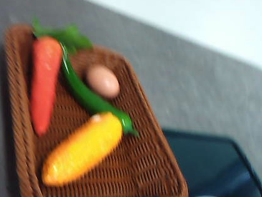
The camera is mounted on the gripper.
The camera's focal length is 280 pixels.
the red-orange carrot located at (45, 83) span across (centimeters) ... 3.1
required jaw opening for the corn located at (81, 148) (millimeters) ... 47
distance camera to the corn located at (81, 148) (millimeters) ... 320
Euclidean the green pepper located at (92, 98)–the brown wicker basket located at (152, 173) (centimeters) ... 14.0
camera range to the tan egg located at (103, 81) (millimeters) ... 443
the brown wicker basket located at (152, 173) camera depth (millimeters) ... 387
